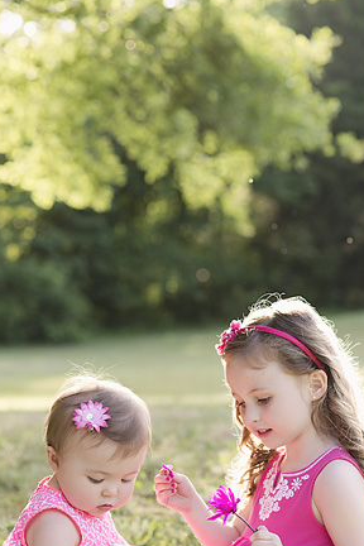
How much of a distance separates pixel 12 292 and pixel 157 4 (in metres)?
16.3

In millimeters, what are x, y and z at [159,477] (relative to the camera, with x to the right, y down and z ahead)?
(-68, 630, 2975)

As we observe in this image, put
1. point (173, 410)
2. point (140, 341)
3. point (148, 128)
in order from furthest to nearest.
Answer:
point (140, 341) > point (148, 128) > point (173, 410)

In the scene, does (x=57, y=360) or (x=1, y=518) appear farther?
(x=57, y=360)

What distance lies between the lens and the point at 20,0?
8.47m

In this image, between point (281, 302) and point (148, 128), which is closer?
point (281, 302)

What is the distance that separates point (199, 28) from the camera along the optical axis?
30.8 ft

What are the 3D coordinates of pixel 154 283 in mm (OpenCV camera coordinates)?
(-758, 299, 26853)

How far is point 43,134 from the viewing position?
32.4 feet

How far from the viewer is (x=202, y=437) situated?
6153 millimetres

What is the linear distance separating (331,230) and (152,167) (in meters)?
18.0

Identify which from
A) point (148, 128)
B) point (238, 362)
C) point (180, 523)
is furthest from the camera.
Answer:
point (148, 128)

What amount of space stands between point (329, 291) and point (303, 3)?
323 inches

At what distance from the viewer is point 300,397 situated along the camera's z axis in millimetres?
2741

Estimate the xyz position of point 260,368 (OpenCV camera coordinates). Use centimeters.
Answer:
(22, 27, 269)

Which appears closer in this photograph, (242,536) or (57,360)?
(242,536)

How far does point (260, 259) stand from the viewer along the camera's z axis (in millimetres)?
27936

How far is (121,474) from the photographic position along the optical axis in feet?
8.66

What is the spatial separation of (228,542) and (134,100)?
695cm

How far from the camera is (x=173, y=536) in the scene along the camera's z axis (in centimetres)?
403

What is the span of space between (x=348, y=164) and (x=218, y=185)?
55.4ft

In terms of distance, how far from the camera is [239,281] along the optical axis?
89.9ft

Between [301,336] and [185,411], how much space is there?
17.3ft
